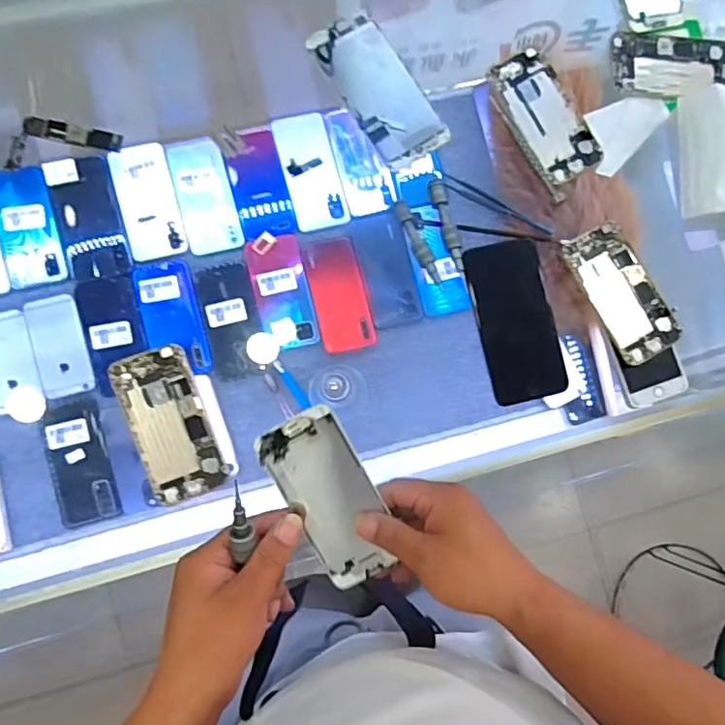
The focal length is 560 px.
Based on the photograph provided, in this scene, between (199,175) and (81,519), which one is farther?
(199,175)

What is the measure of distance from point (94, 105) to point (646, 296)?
77.2 cm

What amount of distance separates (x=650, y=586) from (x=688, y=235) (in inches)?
36.63

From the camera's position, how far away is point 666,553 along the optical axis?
4.327ft

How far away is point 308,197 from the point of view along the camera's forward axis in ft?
2.772

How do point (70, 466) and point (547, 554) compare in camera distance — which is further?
point (547, 554)

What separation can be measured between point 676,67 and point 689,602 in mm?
1221

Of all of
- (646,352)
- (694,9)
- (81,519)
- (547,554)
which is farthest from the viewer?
(694,9)

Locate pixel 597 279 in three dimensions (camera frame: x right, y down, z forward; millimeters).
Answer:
(233, -79, 534)

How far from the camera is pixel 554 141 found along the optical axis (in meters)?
0.571

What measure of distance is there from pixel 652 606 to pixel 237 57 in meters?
1.453

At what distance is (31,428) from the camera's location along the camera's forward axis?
31.28 inches

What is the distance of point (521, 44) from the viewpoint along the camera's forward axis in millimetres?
2049

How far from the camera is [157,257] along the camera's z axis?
83.4cm

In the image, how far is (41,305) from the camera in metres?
0.819

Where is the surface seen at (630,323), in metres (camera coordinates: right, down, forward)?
(0.263, -0.036, 0.523)

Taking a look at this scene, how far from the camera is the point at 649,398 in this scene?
1.704 ft

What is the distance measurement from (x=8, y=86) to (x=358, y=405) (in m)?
0.612

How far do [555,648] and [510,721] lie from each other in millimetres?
61

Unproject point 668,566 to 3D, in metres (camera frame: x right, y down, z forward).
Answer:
(0.783, 0.522, 1.297)

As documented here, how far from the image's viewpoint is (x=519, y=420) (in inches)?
31.60

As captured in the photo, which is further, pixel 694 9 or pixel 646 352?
pixel 694 9

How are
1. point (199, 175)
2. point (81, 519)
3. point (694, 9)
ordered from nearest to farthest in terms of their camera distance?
point (81, 519)
point (199, 175)
point (694, 9)
